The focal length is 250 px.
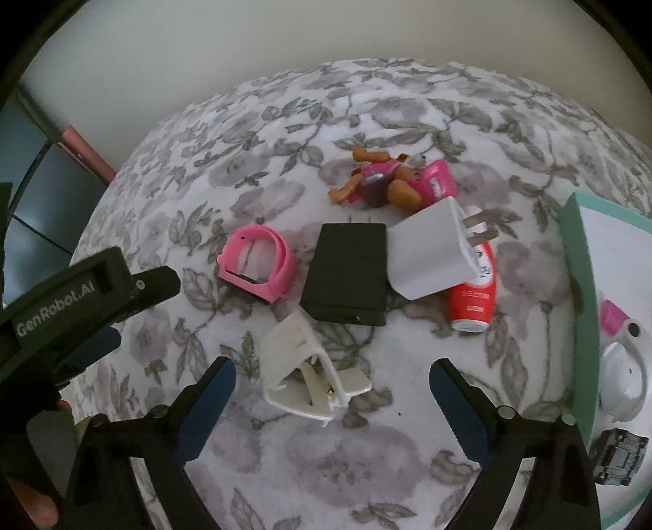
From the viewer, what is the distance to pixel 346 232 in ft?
0.435

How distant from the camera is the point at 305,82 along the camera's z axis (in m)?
0.276

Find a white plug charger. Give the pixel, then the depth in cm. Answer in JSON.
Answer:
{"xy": [432, 253], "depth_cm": 10.3}

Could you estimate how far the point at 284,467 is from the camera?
118 mm

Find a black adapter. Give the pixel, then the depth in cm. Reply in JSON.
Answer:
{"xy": [346, 271], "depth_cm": 12.2}

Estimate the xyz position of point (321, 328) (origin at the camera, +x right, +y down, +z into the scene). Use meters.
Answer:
(-0.005, 0.023, 0.143)

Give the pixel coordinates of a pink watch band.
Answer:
[257,265]

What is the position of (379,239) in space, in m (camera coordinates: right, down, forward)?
(0.025, -0.024, 0.126)

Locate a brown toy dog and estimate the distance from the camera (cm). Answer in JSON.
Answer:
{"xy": [391, 184], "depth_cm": 13.1}

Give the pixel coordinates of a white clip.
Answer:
[304, 367]

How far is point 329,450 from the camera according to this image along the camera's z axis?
11.7cm

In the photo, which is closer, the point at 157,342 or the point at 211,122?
the point at 157,342

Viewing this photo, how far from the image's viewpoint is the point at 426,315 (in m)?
0.130

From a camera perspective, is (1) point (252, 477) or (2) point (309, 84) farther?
(2) point (309, 84)

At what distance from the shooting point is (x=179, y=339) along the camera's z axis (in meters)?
0.170

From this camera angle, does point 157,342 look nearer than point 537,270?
No

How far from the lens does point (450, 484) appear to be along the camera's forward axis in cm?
9.2

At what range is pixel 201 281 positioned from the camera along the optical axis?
18.4cm

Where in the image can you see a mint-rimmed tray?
[579, 261]

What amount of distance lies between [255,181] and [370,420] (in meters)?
0.210

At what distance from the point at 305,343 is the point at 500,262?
0.122 m

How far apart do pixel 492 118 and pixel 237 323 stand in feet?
0.906

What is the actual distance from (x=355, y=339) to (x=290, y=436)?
0.068m
